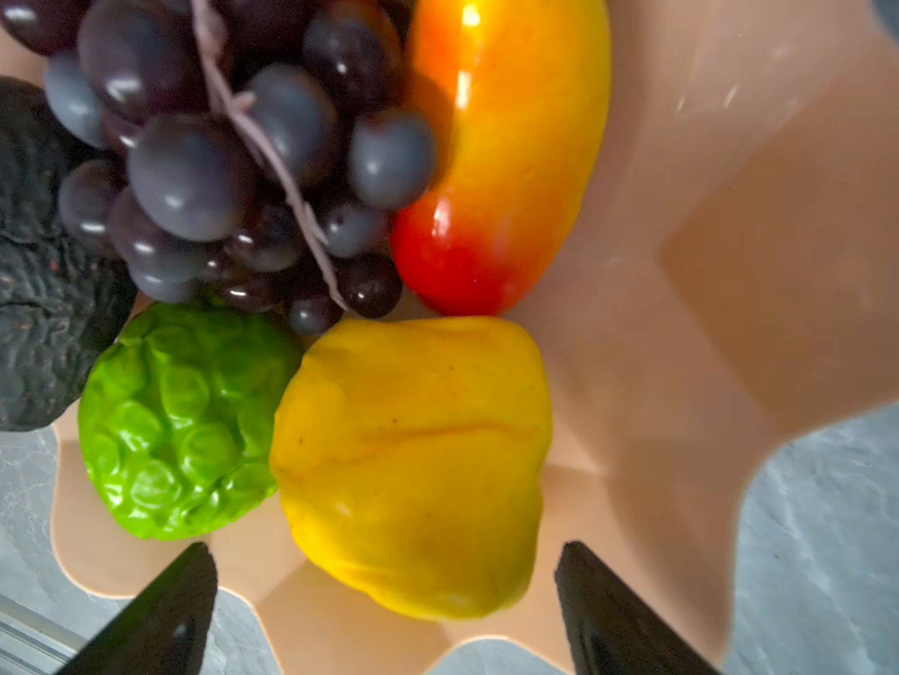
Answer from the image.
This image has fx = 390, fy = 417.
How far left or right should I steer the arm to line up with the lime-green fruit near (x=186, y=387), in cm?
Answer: Seen from the wrist camera, the lime-green fruit near (x=186, y=387) is offset from the fingertips by 5.3 centimeters to the left.
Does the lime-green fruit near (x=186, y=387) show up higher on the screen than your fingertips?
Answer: Yes.
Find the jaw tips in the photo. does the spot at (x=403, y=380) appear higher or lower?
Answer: The spot at (x=403, y=380) is higher in the photo.
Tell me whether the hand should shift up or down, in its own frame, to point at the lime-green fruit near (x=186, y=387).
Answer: In the gripper's frame, pointing straight at the lime-green fruit near (x=186, y=387) requires the gripper to move up.
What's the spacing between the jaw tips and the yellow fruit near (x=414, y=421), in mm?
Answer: From the fingertips, the distance to the yellow fruit near (x=414, y=421) comes to 37 millimeters.
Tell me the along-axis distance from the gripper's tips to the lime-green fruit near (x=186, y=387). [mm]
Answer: The remaining forward travel before the fingers are even with the lime-green fruit near (x=186, y=387) is 21 millimeters.
